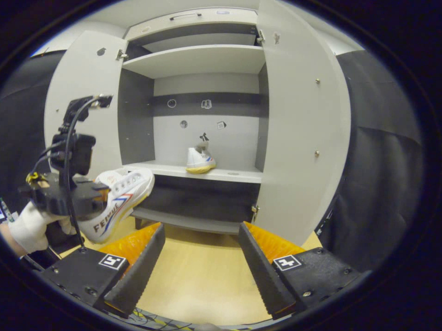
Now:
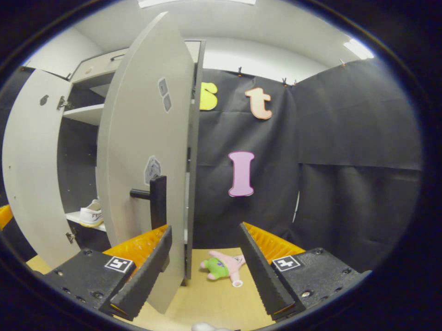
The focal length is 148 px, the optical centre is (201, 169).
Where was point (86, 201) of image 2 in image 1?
[143, 150]
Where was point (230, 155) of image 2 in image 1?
hidden
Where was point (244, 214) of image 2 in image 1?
hidden
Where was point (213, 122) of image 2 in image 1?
hidden
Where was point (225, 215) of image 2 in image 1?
hidden
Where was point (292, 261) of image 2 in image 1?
on the gripper
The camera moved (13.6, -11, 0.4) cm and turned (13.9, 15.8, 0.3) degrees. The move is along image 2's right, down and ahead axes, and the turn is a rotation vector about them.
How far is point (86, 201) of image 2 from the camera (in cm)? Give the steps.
Match in image 1: (143, 150)
Lens distortion: too large to triangulate
Depth by eye ≈ 53.2 cm
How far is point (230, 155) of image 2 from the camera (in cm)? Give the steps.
Match in image 1: hidden, so can't triangulate
Depth by eye ≈ 91.4 cm
